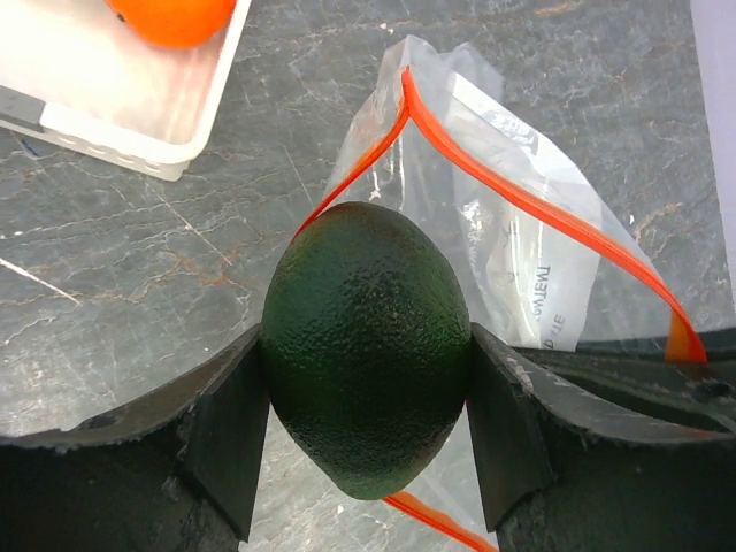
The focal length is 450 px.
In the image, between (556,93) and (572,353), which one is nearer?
(572,353)

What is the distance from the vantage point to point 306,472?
0.308 metres

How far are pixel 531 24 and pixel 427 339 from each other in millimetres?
451

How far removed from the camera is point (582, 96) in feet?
1.540

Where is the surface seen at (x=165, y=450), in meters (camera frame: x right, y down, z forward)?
(-0.032, 0.027, 0.068)

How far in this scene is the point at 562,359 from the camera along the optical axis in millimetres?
157

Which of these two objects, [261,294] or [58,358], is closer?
[58,358]

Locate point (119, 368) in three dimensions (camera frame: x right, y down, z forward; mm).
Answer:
(-152, 55, 264)

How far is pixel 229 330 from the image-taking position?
0.294 m

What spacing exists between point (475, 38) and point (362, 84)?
0.441 feet

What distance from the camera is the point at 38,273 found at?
0.250 metres

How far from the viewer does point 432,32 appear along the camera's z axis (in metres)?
0.388

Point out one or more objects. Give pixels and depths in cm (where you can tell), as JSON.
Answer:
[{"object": "dark green fruit", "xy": [368, 311], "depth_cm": 10.4}, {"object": "white label", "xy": [541, 299]}]

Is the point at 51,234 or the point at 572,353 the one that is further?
the point at 51,234

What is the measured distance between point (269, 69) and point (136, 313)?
7.51 inches

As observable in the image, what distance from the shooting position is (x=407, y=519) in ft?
1.114

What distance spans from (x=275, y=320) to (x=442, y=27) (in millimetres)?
373

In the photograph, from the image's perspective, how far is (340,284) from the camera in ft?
0.345
